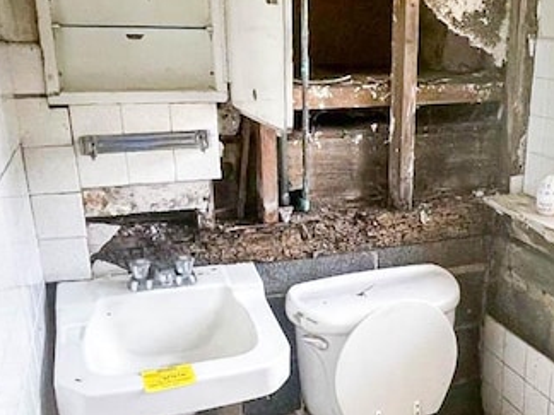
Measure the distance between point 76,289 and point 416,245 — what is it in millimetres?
1029

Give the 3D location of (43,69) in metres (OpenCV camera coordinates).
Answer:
(-0.57, -0.35, 1.69)

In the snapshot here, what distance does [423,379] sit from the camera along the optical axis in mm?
1827

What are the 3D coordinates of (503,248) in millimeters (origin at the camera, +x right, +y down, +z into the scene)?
(752, 136, 1993)

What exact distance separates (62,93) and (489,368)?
1566mm

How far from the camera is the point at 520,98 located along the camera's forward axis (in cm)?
195

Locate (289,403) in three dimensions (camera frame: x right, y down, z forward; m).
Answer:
(0.05, 0.64, 2.03)

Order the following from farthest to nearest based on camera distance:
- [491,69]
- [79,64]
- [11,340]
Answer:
[491,69]
[79,64]
[11,340]

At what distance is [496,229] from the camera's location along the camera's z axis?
2.03 metres

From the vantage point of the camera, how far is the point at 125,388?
138cm

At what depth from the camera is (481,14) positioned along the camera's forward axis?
1968mm

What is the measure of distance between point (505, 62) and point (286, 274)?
1.00 metres

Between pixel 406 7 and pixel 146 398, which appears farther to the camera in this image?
pixel 406 7

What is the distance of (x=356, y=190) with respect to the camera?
2.07 m

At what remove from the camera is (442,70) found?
2.16m

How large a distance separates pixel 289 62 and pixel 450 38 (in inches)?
35.7

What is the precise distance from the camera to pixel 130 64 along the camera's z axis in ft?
5.78

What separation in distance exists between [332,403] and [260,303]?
0.40m

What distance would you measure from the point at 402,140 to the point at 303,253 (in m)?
0.47

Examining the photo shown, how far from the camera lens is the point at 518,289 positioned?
190cm

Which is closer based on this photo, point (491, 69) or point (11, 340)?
point (11, 340)

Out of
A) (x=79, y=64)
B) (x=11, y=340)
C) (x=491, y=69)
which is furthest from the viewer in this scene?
(x=491, y=69)

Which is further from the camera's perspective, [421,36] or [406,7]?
[421,36]
